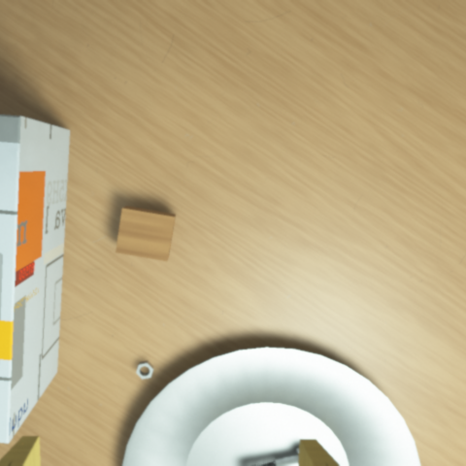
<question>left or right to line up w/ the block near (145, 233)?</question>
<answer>Going by the photo, left.</answer>
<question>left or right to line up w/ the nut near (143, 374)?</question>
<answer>Going by the photo, left.</answer>
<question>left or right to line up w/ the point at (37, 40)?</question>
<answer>Going by the photo, left.</answer>
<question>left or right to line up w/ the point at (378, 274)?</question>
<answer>Going by the photo, right.</answer>
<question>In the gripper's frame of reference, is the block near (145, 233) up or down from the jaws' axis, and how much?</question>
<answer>It's 23mm up.</answer>
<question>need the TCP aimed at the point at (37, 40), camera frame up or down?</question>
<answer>Up.</answer>
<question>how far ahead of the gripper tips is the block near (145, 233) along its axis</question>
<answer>172mm.</answer>
